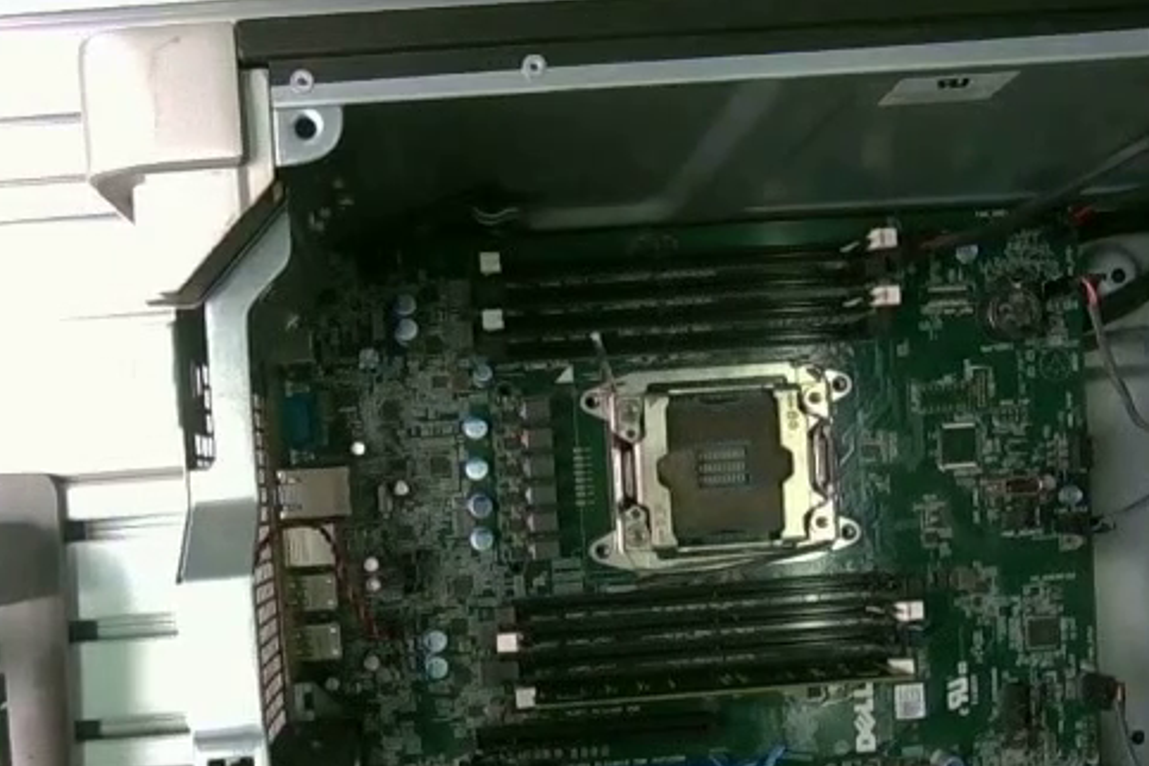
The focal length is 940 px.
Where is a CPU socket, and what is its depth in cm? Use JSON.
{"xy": [721, 453], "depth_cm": 35.0}
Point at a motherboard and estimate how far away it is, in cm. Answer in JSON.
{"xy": [693, 517], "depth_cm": 35.0}
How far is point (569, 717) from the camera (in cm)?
35.3
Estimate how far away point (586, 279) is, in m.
0.35
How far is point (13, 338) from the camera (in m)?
0.36
